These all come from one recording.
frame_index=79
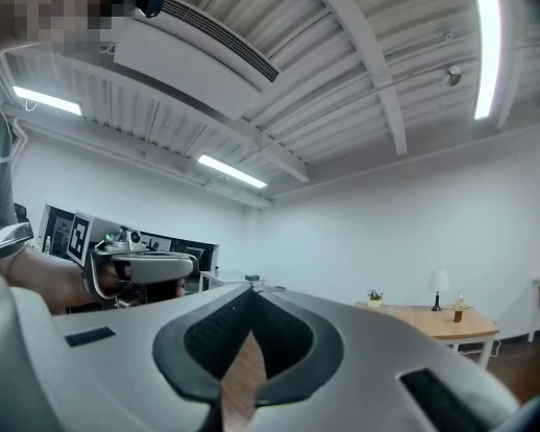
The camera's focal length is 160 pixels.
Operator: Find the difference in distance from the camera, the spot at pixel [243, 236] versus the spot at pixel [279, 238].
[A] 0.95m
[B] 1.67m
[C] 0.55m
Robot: C
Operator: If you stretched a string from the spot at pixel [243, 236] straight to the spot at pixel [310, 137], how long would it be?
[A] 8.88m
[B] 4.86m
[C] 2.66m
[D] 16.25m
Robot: C
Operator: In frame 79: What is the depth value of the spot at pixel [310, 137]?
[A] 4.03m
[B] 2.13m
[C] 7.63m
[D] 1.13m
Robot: B
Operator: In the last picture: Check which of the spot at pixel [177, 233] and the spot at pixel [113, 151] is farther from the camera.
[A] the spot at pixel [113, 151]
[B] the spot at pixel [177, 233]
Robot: B
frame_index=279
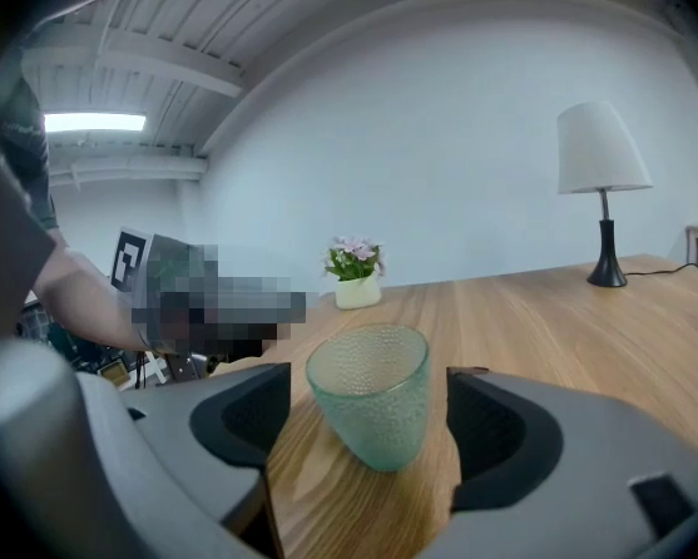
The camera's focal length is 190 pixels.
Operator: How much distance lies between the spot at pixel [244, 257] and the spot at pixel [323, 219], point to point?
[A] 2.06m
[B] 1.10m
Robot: B
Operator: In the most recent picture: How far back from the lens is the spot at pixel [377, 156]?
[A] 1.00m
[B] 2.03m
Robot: A
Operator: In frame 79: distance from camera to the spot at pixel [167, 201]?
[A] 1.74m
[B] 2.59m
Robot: B
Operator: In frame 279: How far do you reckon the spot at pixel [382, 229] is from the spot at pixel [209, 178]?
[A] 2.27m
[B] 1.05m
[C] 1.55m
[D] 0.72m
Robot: A
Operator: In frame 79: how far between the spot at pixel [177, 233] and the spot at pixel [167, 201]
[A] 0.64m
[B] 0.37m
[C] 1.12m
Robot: A
